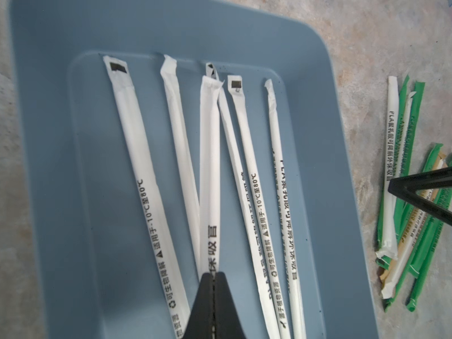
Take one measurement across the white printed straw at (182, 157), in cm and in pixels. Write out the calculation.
Physical size: about 13.1 cm
Endpoints: (166, 55), (200, 266)
Size in the image = sqrt((200 - 166)^2 + (266 - 55)^2) = 214 px
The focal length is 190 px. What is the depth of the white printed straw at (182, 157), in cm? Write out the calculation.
Depth = focal length * physical size / size in the image = 190 * 13.1 / 214 = 11.6 cm
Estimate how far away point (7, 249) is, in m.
0.093
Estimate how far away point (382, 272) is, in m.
0.205
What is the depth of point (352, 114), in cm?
20.9
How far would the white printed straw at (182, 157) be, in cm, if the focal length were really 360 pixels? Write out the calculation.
Depth = focal length * physical size / size in the image = 360 * 13.1 / 214 = 22.0 cm
